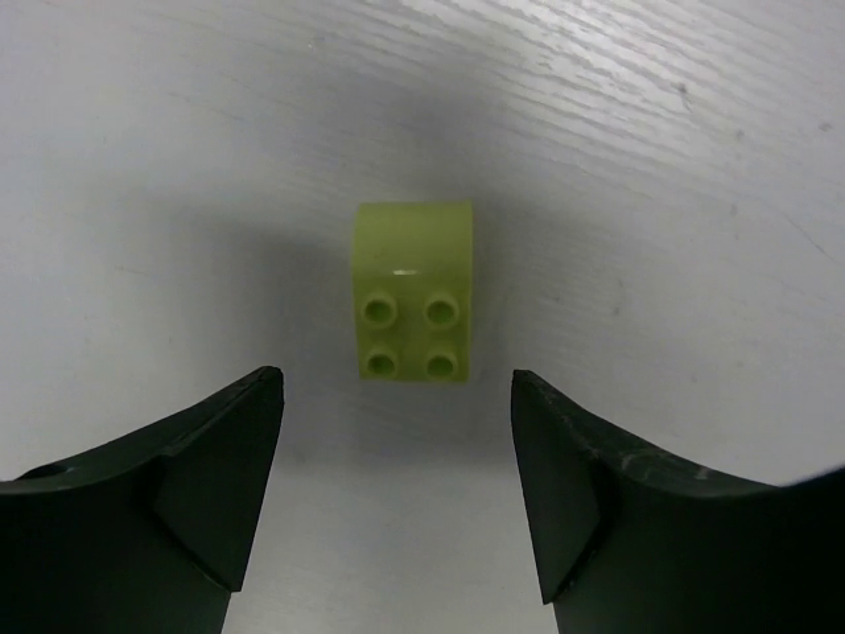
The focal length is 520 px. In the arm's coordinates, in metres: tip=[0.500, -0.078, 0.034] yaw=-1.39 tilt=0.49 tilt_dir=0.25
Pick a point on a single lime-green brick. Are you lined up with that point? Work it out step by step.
Single lime-green brick: at (412, 295)
Spot straight below the gripper: (394, 380)
Gap right in the image: about 0.005 m
Gap up in the image: about 0.028 m
Image right, in the arm's axes = (cos(yaw), sin(yaw)) = (cos(-1.39), sin(-1.39)) = (0.180, -0.984)
Image up, in the arm's axes = (-sin(yaw), cos(yaw)) = (0.984, 0.180)
Move = gap right * image right + gap up * image up = 0.005 * (0.180, -0.984) + 0.028 * (0.984, 0.180) = (0.028, 0.000) m
Target = tip + move = (0.500, -0.078) + (0.028, 0.000) = (0.528, -0.078) m
Length of the move = sqrt(0.028^2 + 0.000^2) = 0.028 m
Lined up (within 0.02 m)? 0.028 >= 0.02, so no
